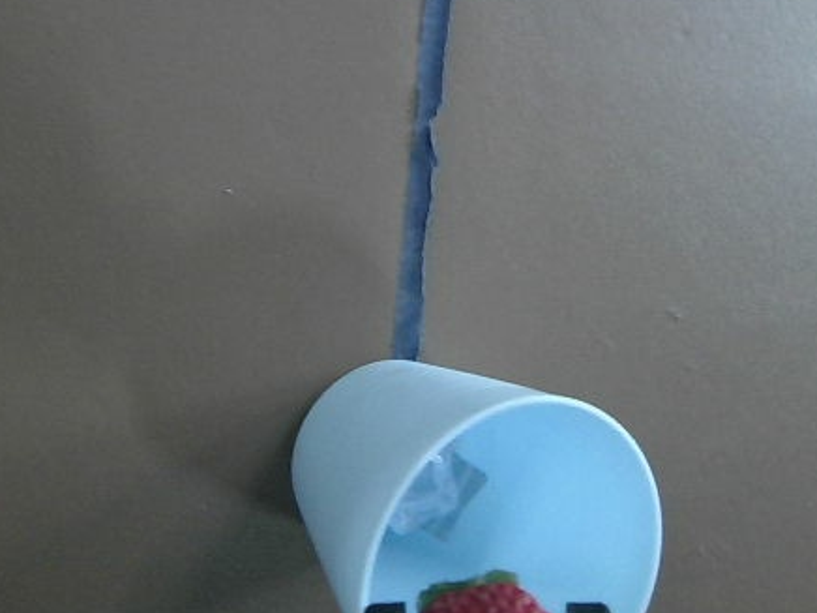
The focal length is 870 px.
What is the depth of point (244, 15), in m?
0.24
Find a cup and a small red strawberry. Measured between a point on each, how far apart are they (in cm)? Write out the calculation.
Cup: pixel (564, 514), depth ≈ 23.2 cm
Small red strawberry: pixel (490, 602), depth ≈ 16.9 cm
Offset in the image plane ≈ 2.5 cm
Depth offset = 23.2 − 16.9 = 6.3 cm
Distance = √(offset in the image plane² + depth offset²) = √(2.5² + 6.3²) = 6.8 cm
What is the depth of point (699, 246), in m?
0.32
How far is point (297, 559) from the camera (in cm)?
25.6
